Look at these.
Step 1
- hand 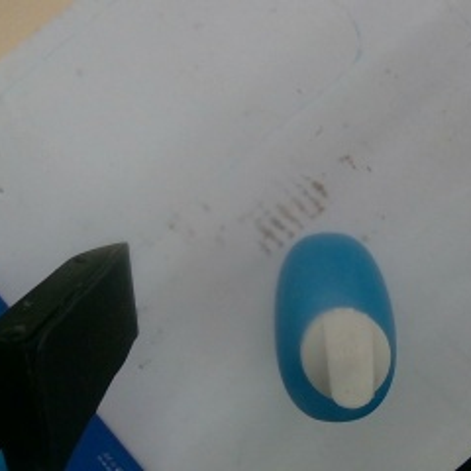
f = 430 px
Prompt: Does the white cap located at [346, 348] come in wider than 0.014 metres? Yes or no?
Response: Yes

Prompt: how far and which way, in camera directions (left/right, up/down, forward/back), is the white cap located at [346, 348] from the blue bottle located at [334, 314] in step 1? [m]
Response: Right: 0.003 metres, down: 0.010 metres, back: 0.010 metres

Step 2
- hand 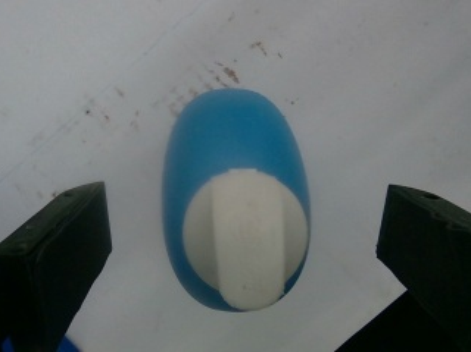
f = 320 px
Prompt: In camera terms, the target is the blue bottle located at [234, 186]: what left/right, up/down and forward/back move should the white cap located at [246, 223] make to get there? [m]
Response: Left: 0.002 metres, up: 0.008 metres, forward: 0.006 metres

